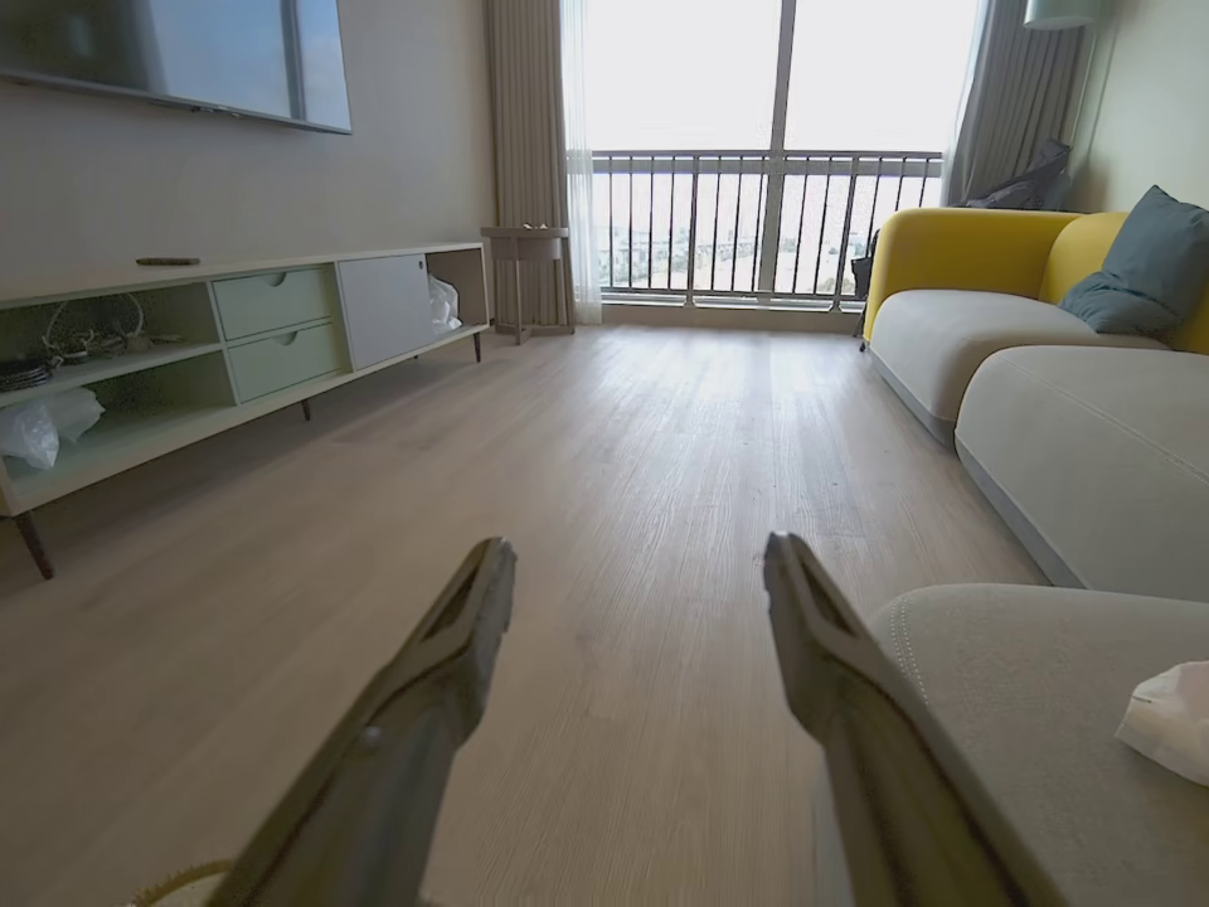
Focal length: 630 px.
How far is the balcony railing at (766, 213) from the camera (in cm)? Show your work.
Real size ≈ 83.1 cm
Opposite edges: (766, 303), (767, 151)
Apparent size = √((767 − 766)² + (303 − 151)²) = 152 px
Depth = focal length × real size / apparent size = 630 × 83.1 / 152 = 344.4 cm
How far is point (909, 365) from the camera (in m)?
1.985
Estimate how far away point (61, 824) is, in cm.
66.5
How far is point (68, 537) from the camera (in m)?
1.273
